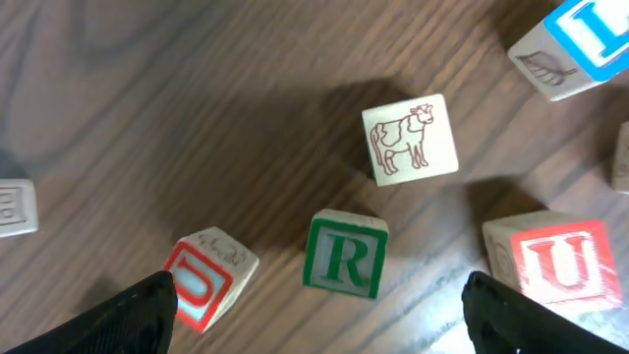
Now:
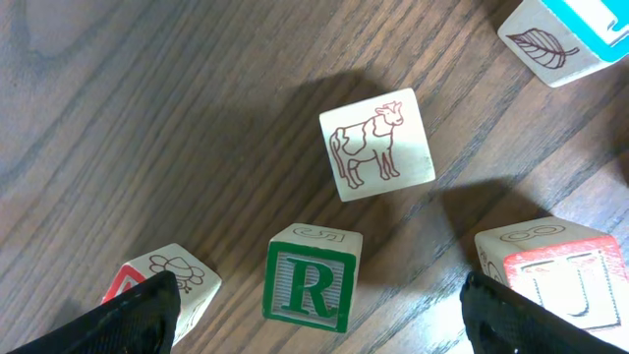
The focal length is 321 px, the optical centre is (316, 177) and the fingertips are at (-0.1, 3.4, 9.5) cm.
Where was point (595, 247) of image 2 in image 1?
[586, 229]
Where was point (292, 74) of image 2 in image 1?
[329, 77]
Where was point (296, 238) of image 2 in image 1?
[335, 216]
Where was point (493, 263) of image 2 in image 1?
[501, 243]
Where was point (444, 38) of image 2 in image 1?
[463, 55]
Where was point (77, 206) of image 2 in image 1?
[117, 188]
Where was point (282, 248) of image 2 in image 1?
[323, 224]
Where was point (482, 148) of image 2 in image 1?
[491, 150]
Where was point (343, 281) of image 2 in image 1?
[375, 255]
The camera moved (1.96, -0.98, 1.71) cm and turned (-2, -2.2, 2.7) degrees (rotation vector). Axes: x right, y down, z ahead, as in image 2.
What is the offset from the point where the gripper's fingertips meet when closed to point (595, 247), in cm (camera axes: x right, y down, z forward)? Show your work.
In image 1: (586, 229)
Lens distortion: small
Without the rotation = (586, 229) rotated by (2, 2.2, -2.7) degrees = (608, 206)
Parallax in y = 206 - 247 = -41 px
Pixels from centre = 206 - 177 = 29 px
Depth = (focal length × move down - pixels from centre × move ahead) / parallax = (321 × (-0.98) - 29 × 1.71) / (-41) = (-314.58 - 49.59) / (-41) = -364.17 / (-41) = 8.9 cm
Right of the camera = (x - centre x) × depth / focal length = (595 - 316) × 8.9 / 321 = 7.7 cm
Down from the camera = (y - centre y) × depth / focal length = (247 - 177) × 8.9 / 321 = 1.9 cm
From the fingertips = (right, down, depth) - fingertips = (7.7, 1.9, 8.9) - (-0.1, 3.4, 9.5) = (7.8, -1.5, -0.6) cm
Between the fingers? no
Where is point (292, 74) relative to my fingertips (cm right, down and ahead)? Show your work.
In image 1: (329, 77)
Lens distortion: small
Without the rotation = (329, 77) rotated by (2, 2.2, -2.7) degrees = (337, 64)
Parallax in x = 337 - 292 = 45 px
Pixels from centre = 337 - 316 = 21 px
Depth = (focal length × move right - pixels from centre × move ahead) / parallax = (321 × 1.96 - 21 × 1.71) / 45 = (629.16 - 35.91) / 45 = 593.25 / 45 = 13.2 cm
Right of the camera = (x - centre x) × depth / focal length = (292 - 316) × 13.2 / 321 = -1.0 cm
Down from the camera = (y - centre y) × depth / focal length = (74 - 177) × 13.2 / 321 = -4.2 cm
From the fingertips = (right, down, depth) - fingertips = (-1.0, -4.2, 13.2) - (-0.1, 3.4, 9.5) = (-0.9, -7.6, 3.7) cm
Between the fingers? no
